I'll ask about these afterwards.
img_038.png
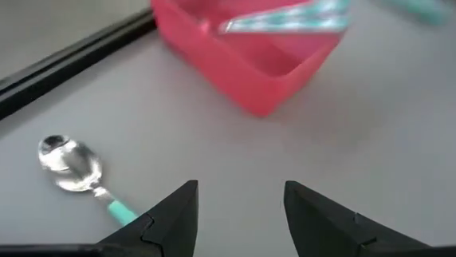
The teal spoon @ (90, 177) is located 15.6 cm from the end effector's fingertips.
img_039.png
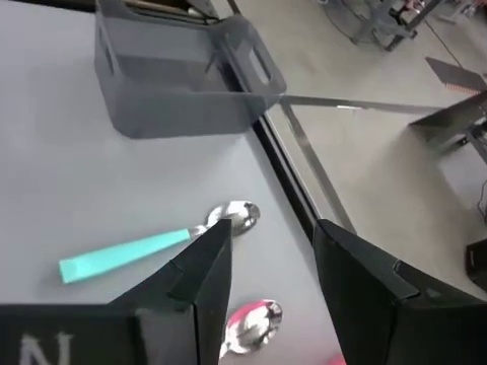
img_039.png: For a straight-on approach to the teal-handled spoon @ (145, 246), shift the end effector 10.2 cm left and 10.0 cm down.
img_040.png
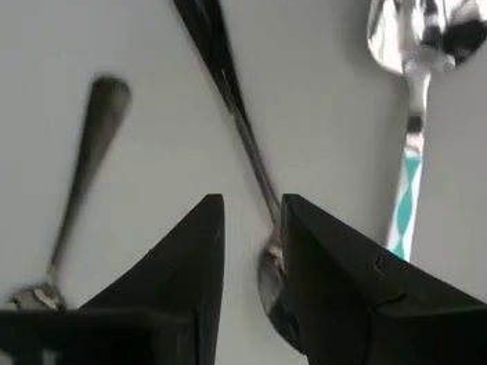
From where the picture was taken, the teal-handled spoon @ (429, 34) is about 15.7 cm away.
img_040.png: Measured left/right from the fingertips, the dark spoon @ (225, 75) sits 0.8 cm left.
